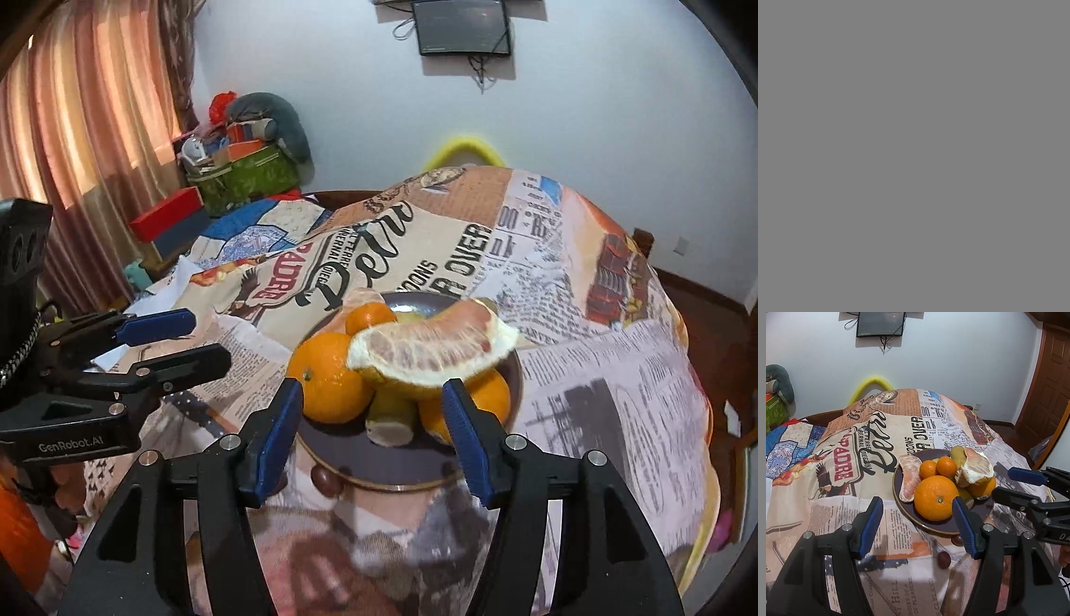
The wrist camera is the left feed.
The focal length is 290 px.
The oranges @ (327, 377) and pixel (278, 104): which is further from the camera?
[A] the oranges @ (327, 377)
[B] pixel (278, 104)
[B] pixel (278, 104)
Looking at this photo, what's the depth of the plate @ (412, 466)?
[A] 4.9 cm
[B] 17.9 cm
[C] 2.6 cm
[D] 9.4 cm
[B] 17.9 cm
pixel (608, 210) further from lens than pixel (405, 220)
[A] No
[B] Yes
[B] Yes
